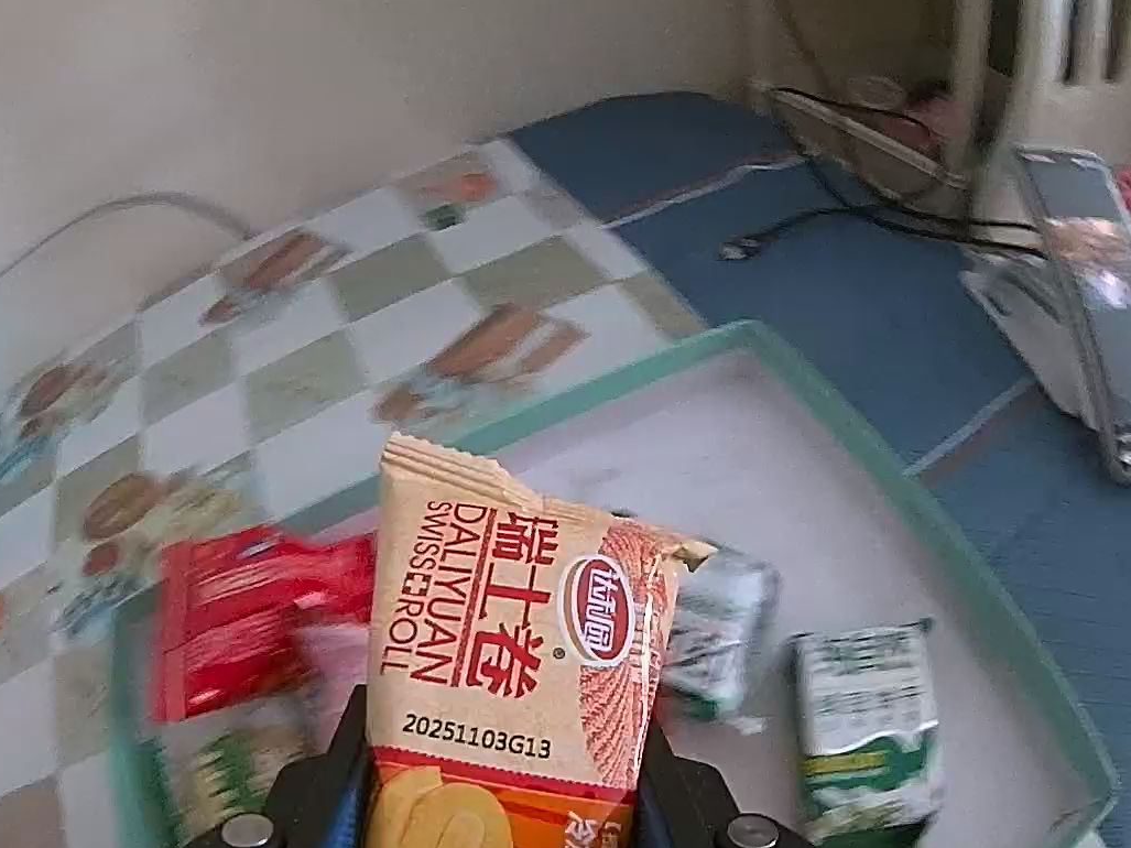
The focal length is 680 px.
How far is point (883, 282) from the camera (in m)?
0.302
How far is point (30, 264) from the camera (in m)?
0.381
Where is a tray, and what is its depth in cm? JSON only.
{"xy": [720, 437], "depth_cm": 26.5}
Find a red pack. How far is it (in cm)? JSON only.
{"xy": [237, 596], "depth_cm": 21.8}
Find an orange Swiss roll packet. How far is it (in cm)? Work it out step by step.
Location: (519, 631)
Opposite edges: (367, 716), (641, 750)
Size in the image = sqrt((641 - 367)^2 + (750 - 716)^2) = 276 px
Real size: about 4.0 cm
Distance = focal length * real size / size in the image = 680 * 4.0 / 276 = 9.9 cm
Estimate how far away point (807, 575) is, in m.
0.225
